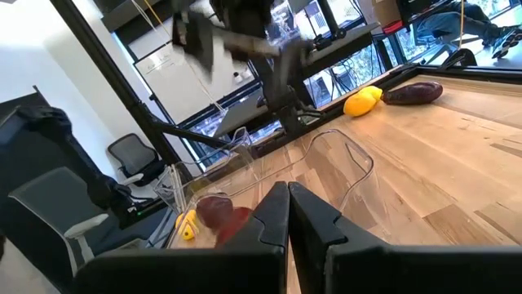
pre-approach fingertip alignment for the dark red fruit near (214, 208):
left: 11.2 centimetres and down: 23.8 centimetres
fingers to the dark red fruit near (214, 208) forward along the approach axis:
35.0 centimetres
